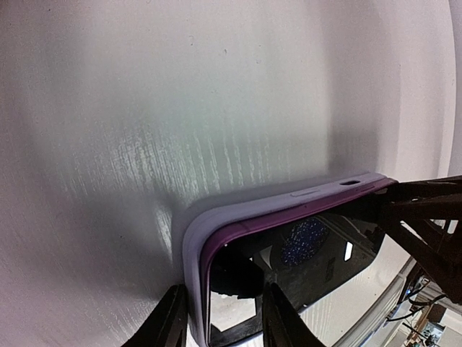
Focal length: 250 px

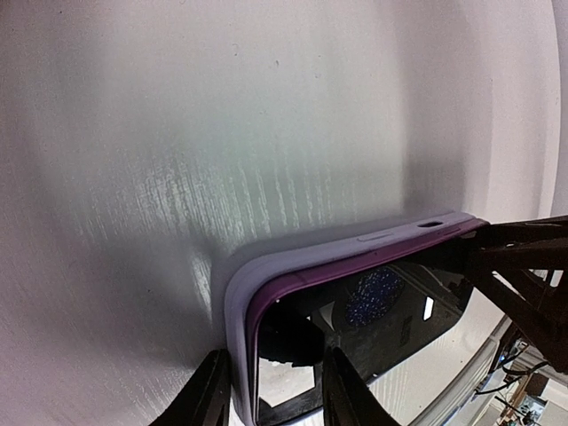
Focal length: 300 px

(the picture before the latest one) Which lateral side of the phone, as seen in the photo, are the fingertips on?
left
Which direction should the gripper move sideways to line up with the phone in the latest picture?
right
